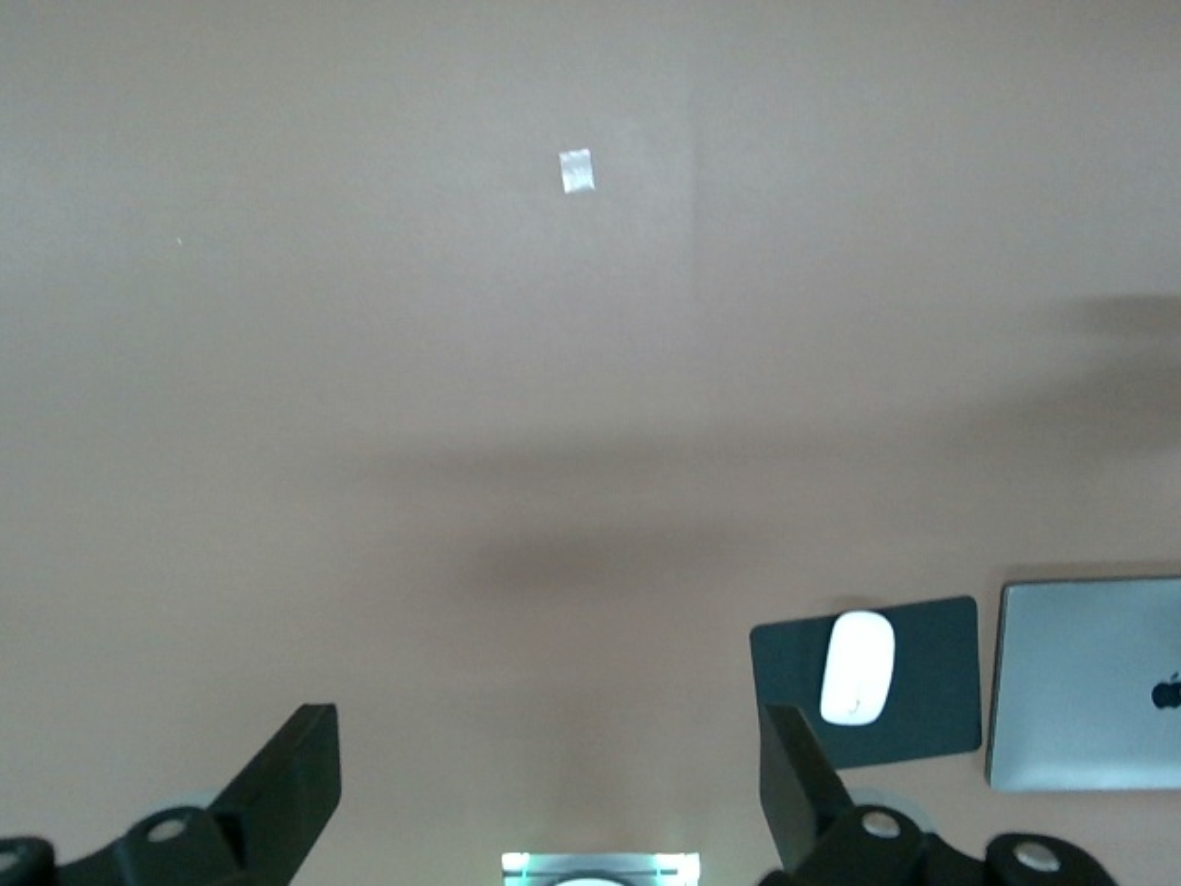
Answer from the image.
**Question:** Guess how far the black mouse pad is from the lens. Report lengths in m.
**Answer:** 0.663 meters

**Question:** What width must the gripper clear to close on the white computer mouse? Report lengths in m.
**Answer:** 0.061 meters

